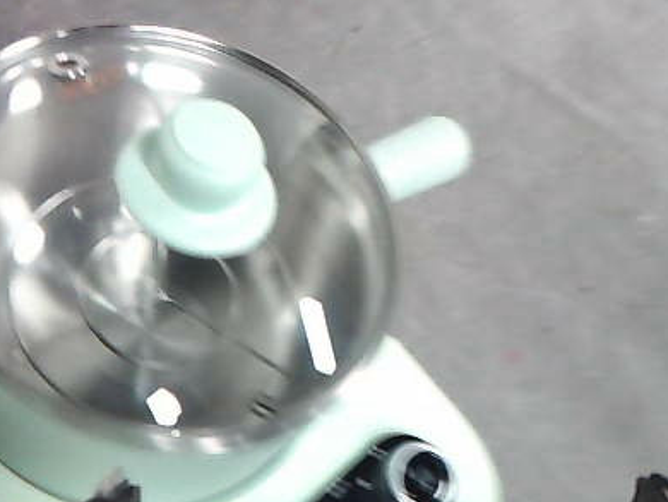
Operator: Give me the direct distance from the spot at pixel (95, 470) to the spot at pixel (468, 101). Answer in mm. No need to be exact.
Robot: 408 mm
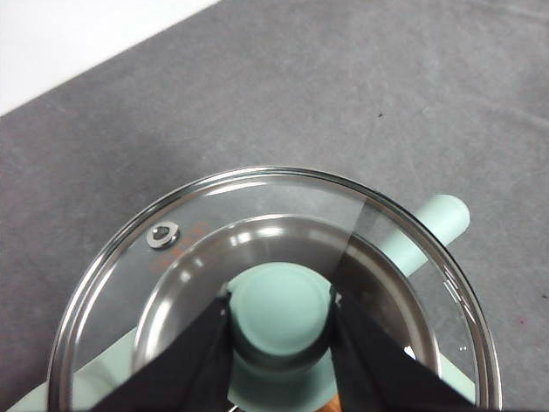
Operator: Give me the direct distance from the spot at pixel (210, 311) to the spot at pixel (48, 36). Answer in mm. No need to be exact.
Robot: 445 mm
